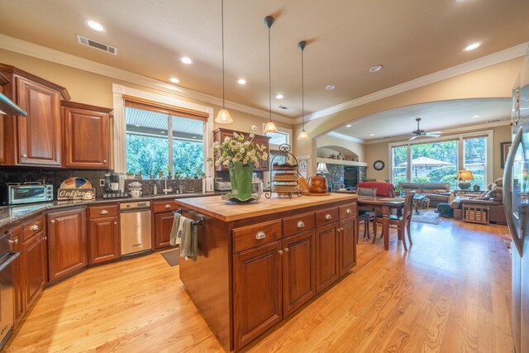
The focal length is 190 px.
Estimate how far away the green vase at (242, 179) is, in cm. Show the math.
Edges: (241, 162), (240, 201)
Actual span ≈ 33.1 cm
Span in pixels = sqrt((241 - 240)^2 + (201 - 162)^2) = 39 px
Depth = focal length * actual span / span in pixels = 190 * 33.1 / 39 = 161.3 cm
